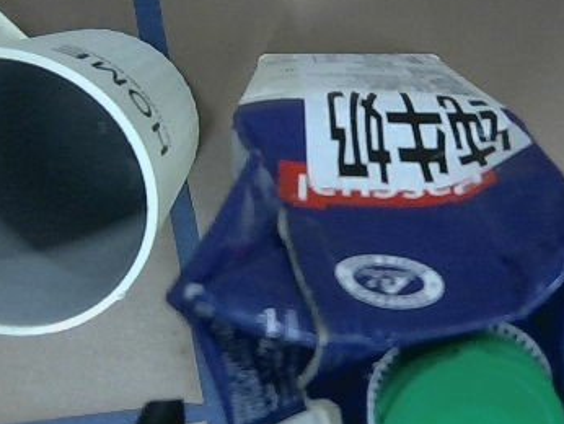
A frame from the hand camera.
The surface at (496, 351) sits 11.9 cm from the camera.
Comparing the surface at (537, 227) with the surface at (194, 401), the nearer to the camera is the surface at (537, 227).
The surface at (212, 216) is at a depth of 31.8 cm.
The photo places the surface at (489, 220) at a depth of 14.0 cm.
Measured from the camera, the surface at (209, 108) is 30.2 cm away.
The surface at (7, 217) has a depth from the camera of 27.8 cm.
